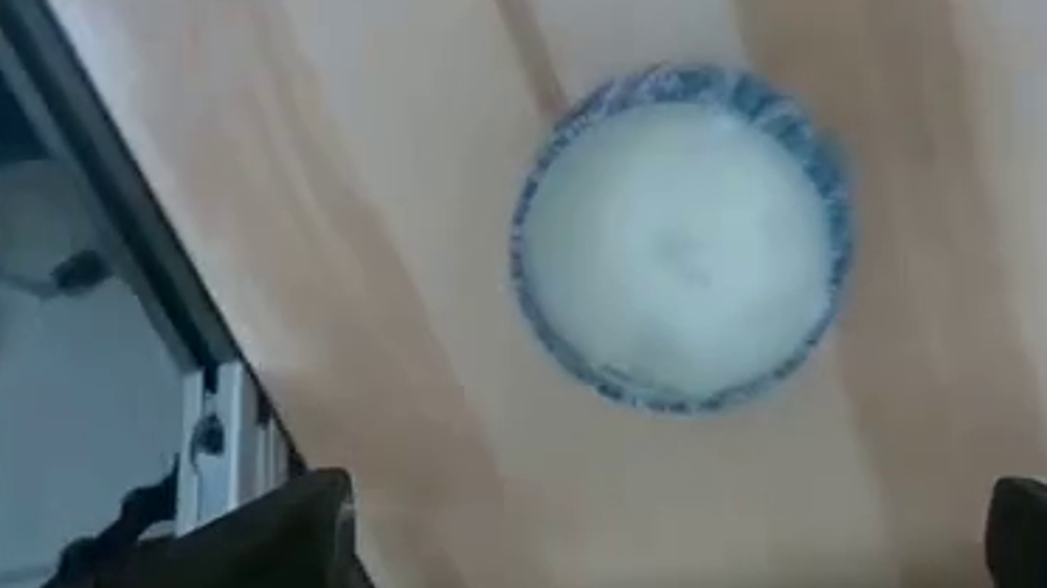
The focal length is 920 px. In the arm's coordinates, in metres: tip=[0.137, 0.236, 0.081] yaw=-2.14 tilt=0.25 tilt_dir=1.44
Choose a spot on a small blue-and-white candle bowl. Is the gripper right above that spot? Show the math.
Small blue-and-white candle bowl: pixel (679, 232)
Spot straight below the gripper: (735, 265)
Gap right in the image ~ -0.011 m
Gap up in the image ~ 0.006 m
Image right, in the arm's axes = (cos(yaw), sin(yaw)) = (cos(-2.14), sin(-2.14)) = (-0.539, -0.842)
Image up, in the arm's axes = (-sin(yaw), cos(yaw)) = (0.842, -0.539)
Move = gap right * image right + gap up * image up = -0.011 * (-0.539, -0.842) + 0.006 * (0.842, -0.539) = (0.011, 0.006) m
New position = tip + move = (0.137, 0.236) + (0.011, 0.006) = (0.148, 0.242) m
Distance to move = sqrt(0.011**2 + 0.006**2) = 0.013 m
Lined up (within 0.02 m)? 0.013 < 0.02, so yes
